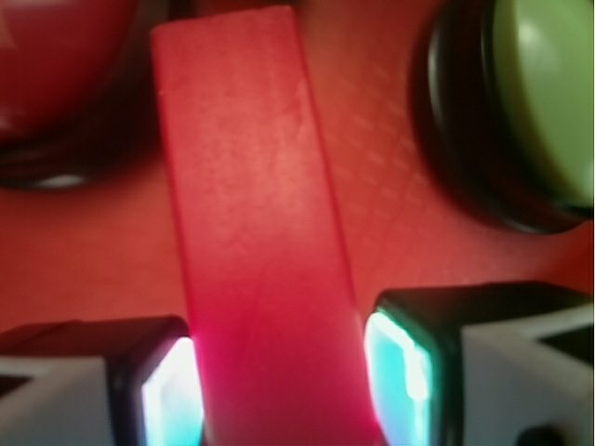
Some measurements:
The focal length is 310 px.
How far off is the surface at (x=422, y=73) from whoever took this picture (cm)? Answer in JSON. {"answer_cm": 10.1}
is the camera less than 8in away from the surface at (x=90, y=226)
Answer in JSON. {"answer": true}
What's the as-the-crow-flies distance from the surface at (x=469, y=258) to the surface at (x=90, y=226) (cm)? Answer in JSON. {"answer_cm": 12.6}
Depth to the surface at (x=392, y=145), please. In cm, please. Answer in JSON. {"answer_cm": 10.1}
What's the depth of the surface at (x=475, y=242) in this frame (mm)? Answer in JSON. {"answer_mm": 104}
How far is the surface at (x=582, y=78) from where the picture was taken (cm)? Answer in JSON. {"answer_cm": 6.7}
